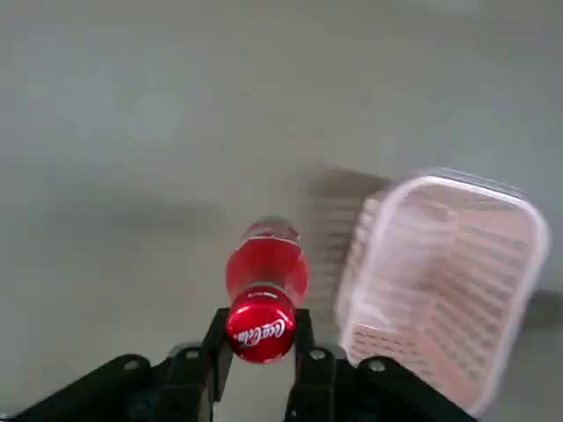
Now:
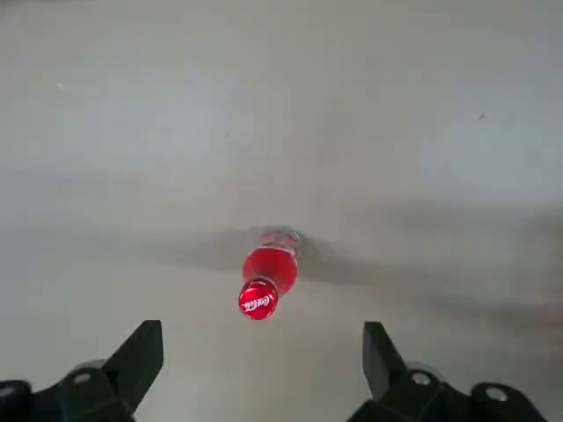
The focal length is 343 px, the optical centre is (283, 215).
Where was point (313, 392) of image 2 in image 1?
[123, 302]
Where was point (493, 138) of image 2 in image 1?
[265, 111]
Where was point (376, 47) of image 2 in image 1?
[180, 31]
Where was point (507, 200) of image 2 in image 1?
[274, 160]
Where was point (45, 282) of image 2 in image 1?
out of view
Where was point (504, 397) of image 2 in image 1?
on the gripper
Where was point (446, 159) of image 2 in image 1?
[229, 123]
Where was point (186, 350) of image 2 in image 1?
[22, 259]
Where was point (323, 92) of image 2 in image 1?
[139, 61]
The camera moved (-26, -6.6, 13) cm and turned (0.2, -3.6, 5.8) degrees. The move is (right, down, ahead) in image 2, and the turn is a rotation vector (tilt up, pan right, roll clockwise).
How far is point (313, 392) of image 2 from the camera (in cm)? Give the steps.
In image 1: (123, 302)
Lens distortion: small
Corrected for the turn = (123, 302) rotated by (-0.2, 3.6, -5.8) degrees = (158, 315)
Disparity in x = 158 - 313 = -155 px
Pixels from centre = 158 - 283 = -125 px
Depth = (focal length * move right - pixels from centre * move ahead) / disparity = (343 * (-26) - (-125) * 13) / (-155) = (-8918 - (-1625)) / (-155) = -7293 / (-155) = 47.1 cm
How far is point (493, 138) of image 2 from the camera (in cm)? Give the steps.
In image 1: (265, 111)
Lens distortion: small
Corrected for the turn = (265, 111) rotated by (-0.2, 3.6, -5.8) degrees = (276, 114)
Disparity in x = 276 - 493 = -217 px
Pixels from centre = 276 - 283 = -7 px
Depth = (focal length * move right - pixels from centre * move ahead) / disparity = (343 * (-26) - (-7) * 13) / (-217) = (-8918 - (-91)) / (-217) = -8827 / (-217) = 40.7 cm
